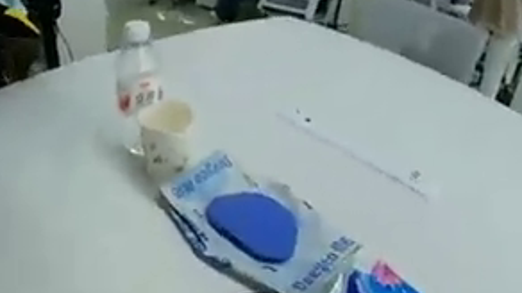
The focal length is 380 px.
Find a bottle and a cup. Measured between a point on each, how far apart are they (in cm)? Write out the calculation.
Bottle: at (136, 70), depth ≈ 42.6 cm
Cup: at (163, 120), depth ≈ 44.3 cm
Offset in the image plane ≈ 6.8 cm
Depth offset = 44.3 − 42.6 = 1.7 cm
Total distance = √(offset in the image plane² + depth offset²) = √(6.8² + 1.7²) = 7.0 cm
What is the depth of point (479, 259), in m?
0.398
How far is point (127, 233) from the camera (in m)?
0.395
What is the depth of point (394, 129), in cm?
62.5
